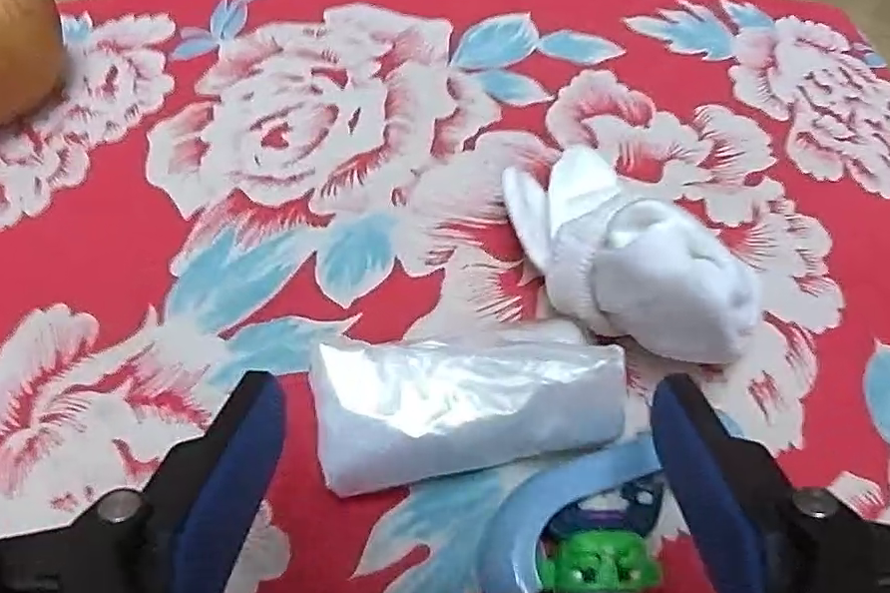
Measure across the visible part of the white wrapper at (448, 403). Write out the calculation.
Actual span ~ 6.9 cm
Opposite edges: (317, 420), (624, 381)
Span in pixels = sqrt((624 - 317)**2 + (420 - 381)**2) = 309 px
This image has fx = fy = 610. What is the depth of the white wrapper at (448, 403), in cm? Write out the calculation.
Depth = focal length * actual span / span in pixels = 610 * 6.9 / 309 = 13.6 cm
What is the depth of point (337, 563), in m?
0.128
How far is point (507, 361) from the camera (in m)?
0.132
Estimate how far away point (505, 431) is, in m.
0.130
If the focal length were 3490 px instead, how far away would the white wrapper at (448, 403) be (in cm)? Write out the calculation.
Depth = focal length * actual span / span in pixels = 3490 * 6.9 / 309 = 77.9 cm
